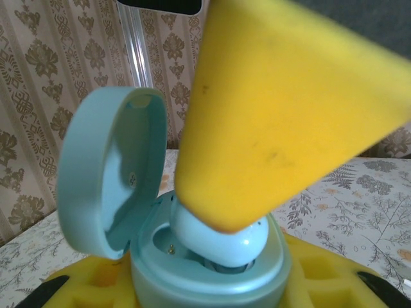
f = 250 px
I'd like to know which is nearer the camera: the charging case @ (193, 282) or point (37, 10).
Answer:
the charging case @ (193, 282)
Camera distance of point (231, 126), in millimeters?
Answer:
37 mm
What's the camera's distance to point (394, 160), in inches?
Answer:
21.6 in
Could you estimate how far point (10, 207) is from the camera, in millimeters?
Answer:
453 mm
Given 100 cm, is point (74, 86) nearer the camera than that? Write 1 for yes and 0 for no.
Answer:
1
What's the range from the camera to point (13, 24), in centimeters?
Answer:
45.0 cm
